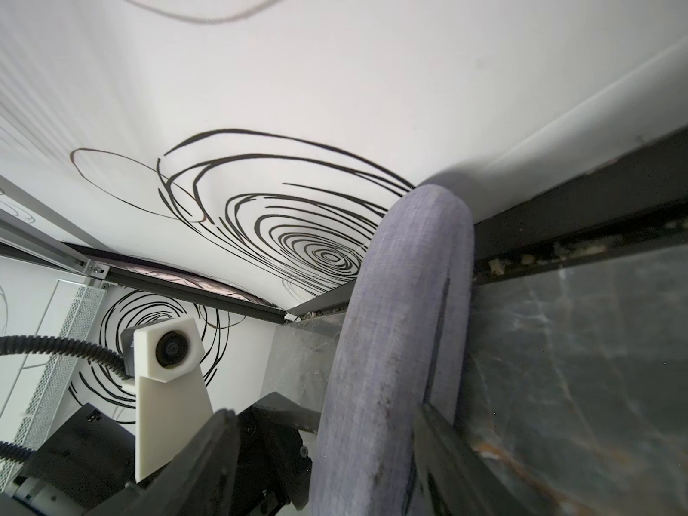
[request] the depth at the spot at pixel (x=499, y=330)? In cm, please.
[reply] 10.9 centimeters
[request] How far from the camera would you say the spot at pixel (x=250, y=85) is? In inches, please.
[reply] 4.8 inches
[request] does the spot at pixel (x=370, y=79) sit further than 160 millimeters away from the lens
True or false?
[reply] false
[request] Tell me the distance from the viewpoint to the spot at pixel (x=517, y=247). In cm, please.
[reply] 13.3 centimeters
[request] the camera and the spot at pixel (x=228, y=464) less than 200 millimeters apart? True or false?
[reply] true
